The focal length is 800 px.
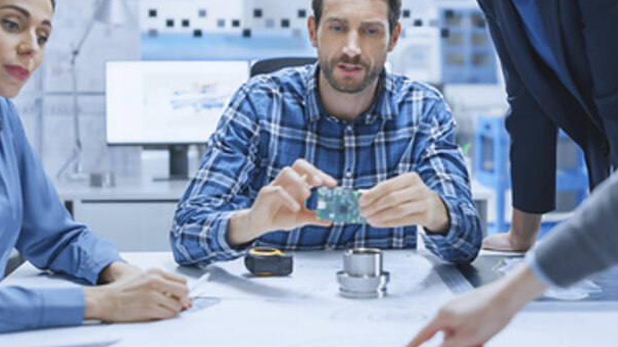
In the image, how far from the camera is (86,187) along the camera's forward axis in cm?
347

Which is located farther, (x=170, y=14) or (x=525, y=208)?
(x=170, y=14)

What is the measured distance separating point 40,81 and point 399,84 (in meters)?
2.32

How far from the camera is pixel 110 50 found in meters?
3.85

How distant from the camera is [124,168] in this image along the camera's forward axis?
3903 mm

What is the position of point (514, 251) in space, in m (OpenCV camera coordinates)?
(0.47, 0.18, 1.82)

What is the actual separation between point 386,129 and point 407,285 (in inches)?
23.1

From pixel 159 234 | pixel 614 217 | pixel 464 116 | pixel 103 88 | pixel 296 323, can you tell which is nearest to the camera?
pixel 614 217

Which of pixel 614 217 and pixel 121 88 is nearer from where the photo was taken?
pixel 614 217

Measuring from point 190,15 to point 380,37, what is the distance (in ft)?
7.50

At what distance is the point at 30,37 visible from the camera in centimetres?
160

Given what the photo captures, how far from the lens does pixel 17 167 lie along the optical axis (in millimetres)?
1634

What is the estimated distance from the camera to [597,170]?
5.73ft

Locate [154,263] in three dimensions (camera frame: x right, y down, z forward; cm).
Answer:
(-32, 19, 171)

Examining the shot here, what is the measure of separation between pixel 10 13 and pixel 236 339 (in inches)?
33.1

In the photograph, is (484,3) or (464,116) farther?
(464,116)

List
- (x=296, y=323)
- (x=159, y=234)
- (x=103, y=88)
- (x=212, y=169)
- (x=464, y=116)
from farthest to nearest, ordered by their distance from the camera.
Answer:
(x=464, y=116), (x=103, y=88), (x=159, y=234), (x=212, y=169), (x=296, y=323)

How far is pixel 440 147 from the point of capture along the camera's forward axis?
1926 mm

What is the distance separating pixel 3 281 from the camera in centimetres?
157

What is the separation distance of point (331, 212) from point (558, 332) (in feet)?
1.49

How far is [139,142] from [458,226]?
2.29 metres

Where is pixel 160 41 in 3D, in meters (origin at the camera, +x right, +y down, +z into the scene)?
(-0.73, -0.66, 4.04)

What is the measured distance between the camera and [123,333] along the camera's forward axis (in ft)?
3.89
